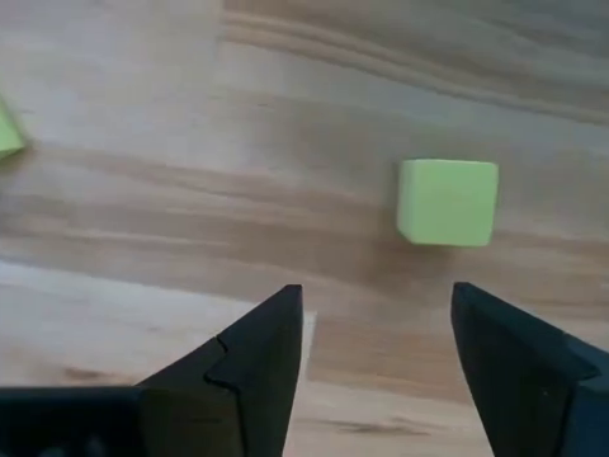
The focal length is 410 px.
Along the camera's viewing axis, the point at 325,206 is 0.176m out.
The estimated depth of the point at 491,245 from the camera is 0.173m.
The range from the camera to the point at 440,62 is 0.163m.
